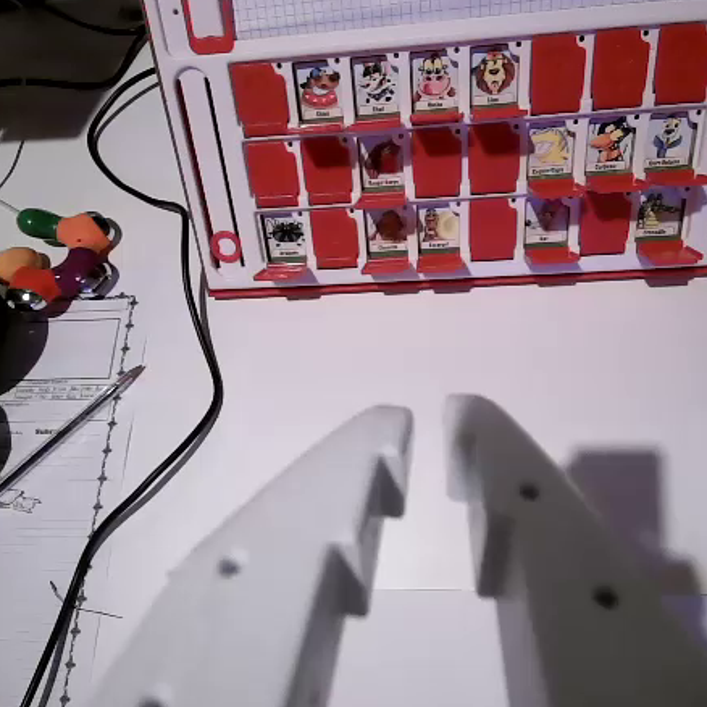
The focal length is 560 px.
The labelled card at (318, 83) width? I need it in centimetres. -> Around 2.3cm.
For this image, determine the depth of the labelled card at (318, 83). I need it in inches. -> Around 11.7in.
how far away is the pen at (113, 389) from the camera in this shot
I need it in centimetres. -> Around 34.8cm.
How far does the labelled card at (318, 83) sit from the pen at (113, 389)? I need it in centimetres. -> Around 21.9cm.
